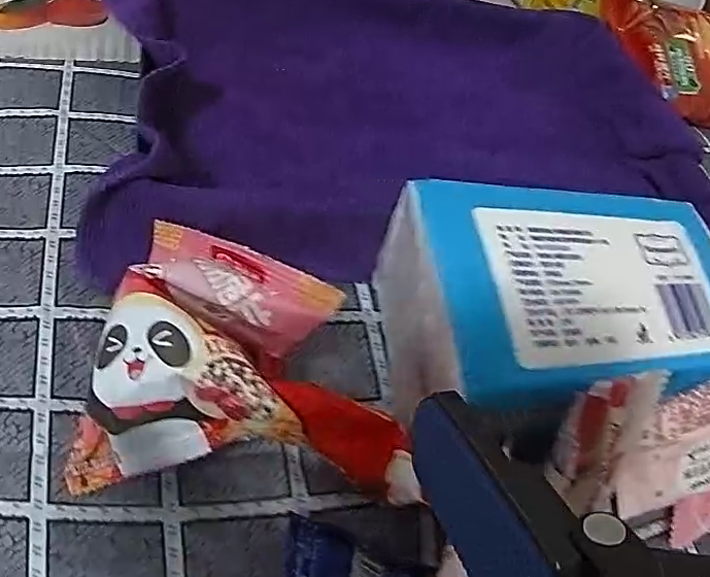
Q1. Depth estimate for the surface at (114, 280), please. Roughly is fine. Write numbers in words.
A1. Twenty-three centimetres.

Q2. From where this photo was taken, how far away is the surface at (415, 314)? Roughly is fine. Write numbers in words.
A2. Twenty-two centimetres.

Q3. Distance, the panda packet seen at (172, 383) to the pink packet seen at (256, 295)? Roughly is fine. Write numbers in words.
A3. Four centimetres.

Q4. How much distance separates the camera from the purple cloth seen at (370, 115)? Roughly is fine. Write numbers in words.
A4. Thirty-four centimetres.

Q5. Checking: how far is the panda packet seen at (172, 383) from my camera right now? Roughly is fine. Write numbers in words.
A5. Seventeen centimetres.

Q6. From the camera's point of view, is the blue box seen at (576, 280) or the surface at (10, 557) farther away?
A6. The blue box seen at (576, 280).

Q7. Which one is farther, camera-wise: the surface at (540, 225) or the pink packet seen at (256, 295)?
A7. The surface at (540, 225).

